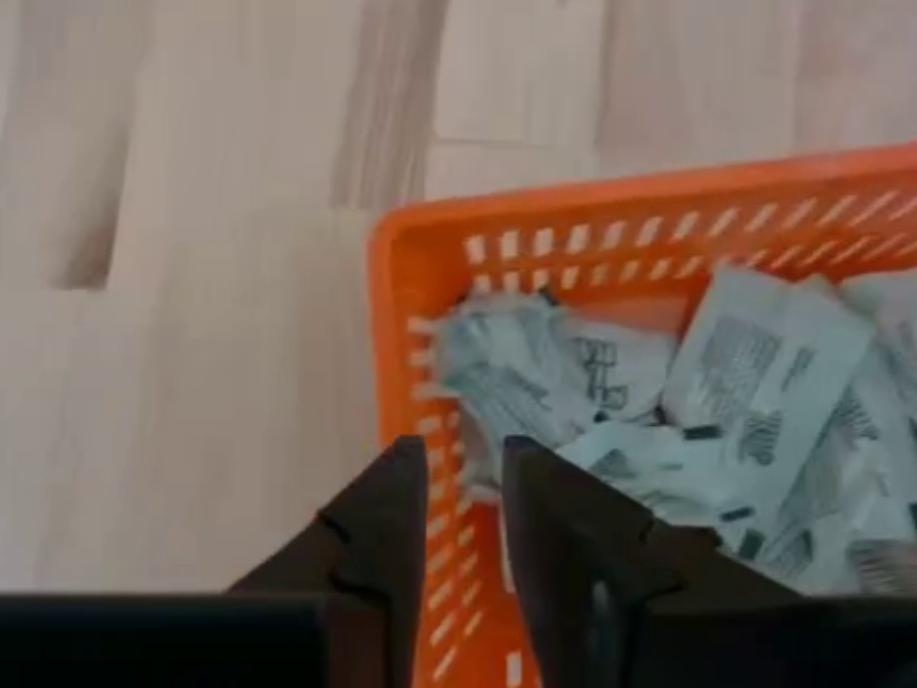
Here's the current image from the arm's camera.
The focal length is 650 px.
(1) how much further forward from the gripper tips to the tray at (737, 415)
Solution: 3.9 cm.
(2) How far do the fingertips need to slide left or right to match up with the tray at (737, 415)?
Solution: 6.8 cm to the right.
